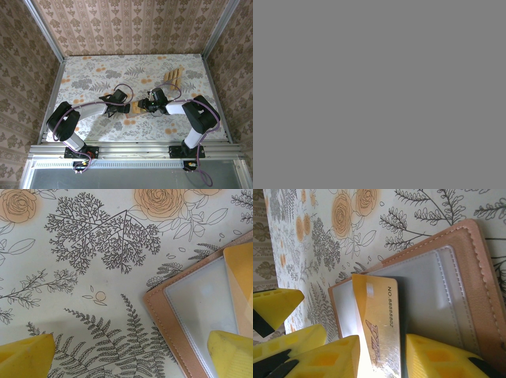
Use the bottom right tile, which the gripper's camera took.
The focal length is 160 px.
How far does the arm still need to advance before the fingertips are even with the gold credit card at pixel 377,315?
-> 0.6 in.
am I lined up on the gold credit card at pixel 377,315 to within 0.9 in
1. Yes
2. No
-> 1
